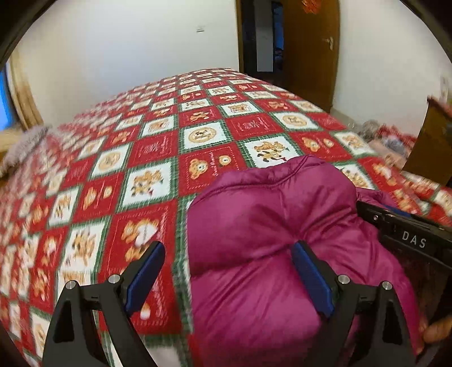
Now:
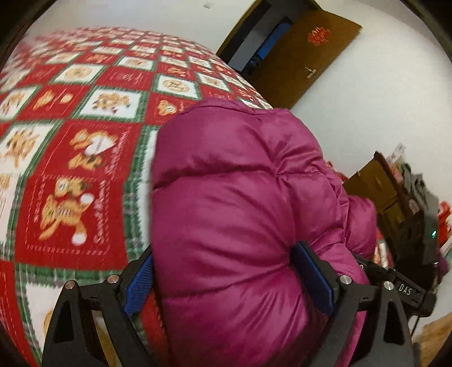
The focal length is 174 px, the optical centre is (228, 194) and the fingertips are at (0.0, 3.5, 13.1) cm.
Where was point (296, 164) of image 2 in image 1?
[319, 230]
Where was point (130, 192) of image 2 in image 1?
[178, 273]
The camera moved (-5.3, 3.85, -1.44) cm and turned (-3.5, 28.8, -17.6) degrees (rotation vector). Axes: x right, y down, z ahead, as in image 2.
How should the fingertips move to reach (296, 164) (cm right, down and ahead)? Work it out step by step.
Match in image 1: (319, 230)
Lens distortion: large, but it mostly cancels out here
With the camera's turn undone = (319, 230) rotated by (3.5, -28.8, 17.6) degrees = (214, 226)
Shift in x = 214 - 296 = -82 px
Pixels from centre = 214 - 228 = -14 px
Depth = (focal length * move right - pixels from centre * move ahead) / shift = (174 * (-5.3) - (-14) * (-1.44)) / (-82) = (-922.2 - 20.16) / (-82) = -942.36 / (-82) = 11.5 cm
Right of the camera ~ 4.8 cm
Down from the camera ~ -2.1 cm
From the fingertips = (right, down, depth) - fingertips = (4.8, -2.1, 11.5) - (0.0, 3.5, 13.1) = (4.8, -5.6, -1.6) cm
Between the fingers? no
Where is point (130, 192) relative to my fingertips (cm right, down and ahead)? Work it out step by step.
Match in image 1: (178, 273)
Lens distortion: large, but it mostly cancels out here
With the camera's turn undone = (178, 273) rotated by (3.5, -28.8, 17.6) degrees = (27, 247)
Shift in x = 27 - 130 = -103 px
Pixels from centre = 27 - 228 = -201 px
Depth = (focal length * move right - pixels from centre * move ahead) / shift = (174 * (-5.3) - (-201) * (-1.44)) / (-103) = (-922.2 - 289.44) / (-103) = -1211.64 / (-103) = 11.8 cm
Right of the camera ~ -7.5 cm
Down from the camera ~ -0.1 cm
From the fingertips = (right, down, depth) - fingertips = (-7.5, -0.1, 11.8) - (0.0, 3.5, 13.1) = (-7.5, -3.6, -1.3) cm
Between the fingers? no
